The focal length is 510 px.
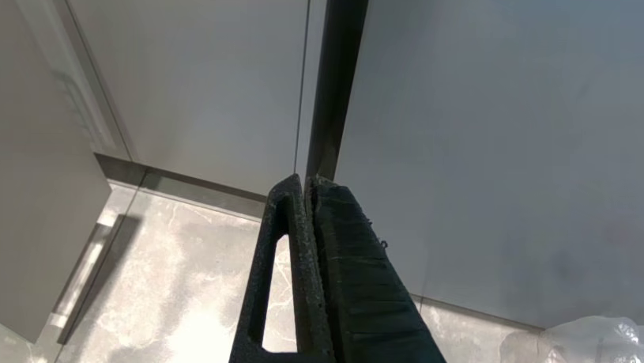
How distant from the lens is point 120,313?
32.07 inches

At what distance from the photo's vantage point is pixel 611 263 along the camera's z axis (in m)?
0.634

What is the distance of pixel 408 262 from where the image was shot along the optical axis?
777 mm

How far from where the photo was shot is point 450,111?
490 millimetres

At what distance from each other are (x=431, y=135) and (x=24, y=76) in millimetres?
461

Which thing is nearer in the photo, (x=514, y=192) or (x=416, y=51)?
(x=416, y=51)

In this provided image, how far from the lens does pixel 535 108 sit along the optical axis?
46.2cm

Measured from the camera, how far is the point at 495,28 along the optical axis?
0.405 metres

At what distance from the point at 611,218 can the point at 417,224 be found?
21.2 centimetres

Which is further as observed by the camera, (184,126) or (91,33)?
(184,126)

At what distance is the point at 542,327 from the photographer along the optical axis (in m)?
0.847

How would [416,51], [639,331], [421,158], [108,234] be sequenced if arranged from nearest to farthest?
[416,51] → [421,158] → [639,331] → [108,234]

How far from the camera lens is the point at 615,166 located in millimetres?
494

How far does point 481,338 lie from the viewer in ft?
2.858

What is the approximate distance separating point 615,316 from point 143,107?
2.433ft

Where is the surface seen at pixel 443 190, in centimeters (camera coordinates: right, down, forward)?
(13.6, 1.1, 59.7)

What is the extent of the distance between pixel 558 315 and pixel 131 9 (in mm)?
735

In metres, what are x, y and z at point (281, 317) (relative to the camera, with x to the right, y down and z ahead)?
(-0.073, 0.239, 0.879)

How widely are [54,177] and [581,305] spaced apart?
758 mm

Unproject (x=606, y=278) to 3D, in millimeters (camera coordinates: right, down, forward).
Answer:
(352, 122, 665)

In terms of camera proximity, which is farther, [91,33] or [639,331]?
[639,331]

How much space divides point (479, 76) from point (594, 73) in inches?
3.27

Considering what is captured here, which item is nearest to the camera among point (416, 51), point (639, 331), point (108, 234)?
point (416, 51)
